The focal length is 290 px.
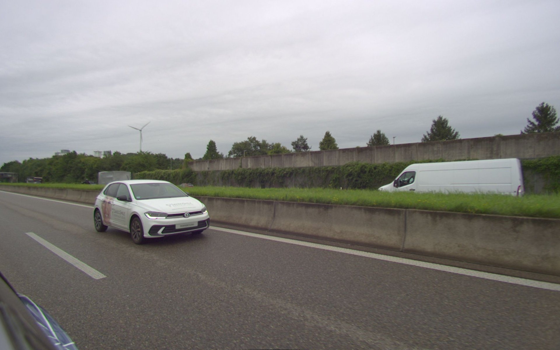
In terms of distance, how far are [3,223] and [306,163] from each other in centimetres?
3609

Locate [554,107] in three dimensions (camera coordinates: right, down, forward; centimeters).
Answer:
(3566, -828, 3725)

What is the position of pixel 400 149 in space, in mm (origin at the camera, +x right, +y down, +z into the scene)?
(14728, -2840, 34425)

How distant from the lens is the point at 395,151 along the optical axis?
34.8 meters

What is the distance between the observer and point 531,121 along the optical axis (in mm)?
39374

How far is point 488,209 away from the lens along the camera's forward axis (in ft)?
16.6

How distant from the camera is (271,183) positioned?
47199mm

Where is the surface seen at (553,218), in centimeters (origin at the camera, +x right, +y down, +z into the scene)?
(422, 66, 442)

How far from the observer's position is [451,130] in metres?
45.4

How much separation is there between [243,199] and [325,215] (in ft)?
10.1

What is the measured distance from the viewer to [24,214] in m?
13.2

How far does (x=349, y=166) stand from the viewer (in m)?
37.7

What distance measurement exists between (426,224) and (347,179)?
3233cm

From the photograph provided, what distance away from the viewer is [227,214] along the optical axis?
9390 millimetres

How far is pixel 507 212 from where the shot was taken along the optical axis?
4935 mm

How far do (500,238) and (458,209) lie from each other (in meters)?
0.76

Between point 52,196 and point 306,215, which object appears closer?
point 306,215

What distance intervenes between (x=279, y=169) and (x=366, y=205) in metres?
39.5

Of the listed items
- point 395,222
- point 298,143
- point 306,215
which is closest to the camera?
point 395,222

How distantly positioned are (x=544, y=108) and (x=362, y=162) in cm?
2482

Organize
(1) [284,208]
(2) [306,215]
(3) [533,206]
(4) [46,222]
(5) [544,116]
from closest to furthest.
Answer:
(3) [533,206], (2) [306,215], (1) [284,208], (4) [46,222], (5) [544,116]

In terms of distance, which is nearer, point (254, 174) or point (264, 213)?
point (264, 213)

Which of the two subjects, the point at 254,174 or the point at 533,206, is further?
the point at 254,174
